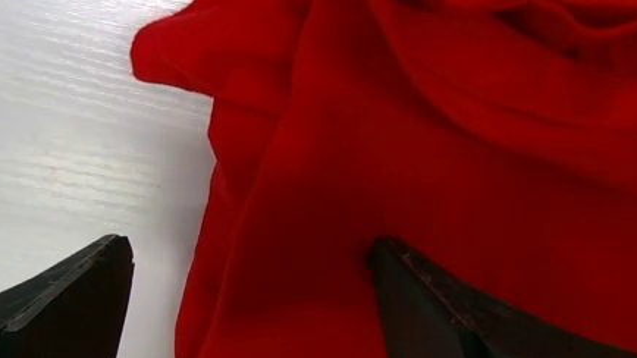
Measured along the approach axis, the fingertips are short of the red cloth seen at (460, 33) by 31 millimeters.
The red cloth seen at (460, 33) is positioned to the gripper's right.
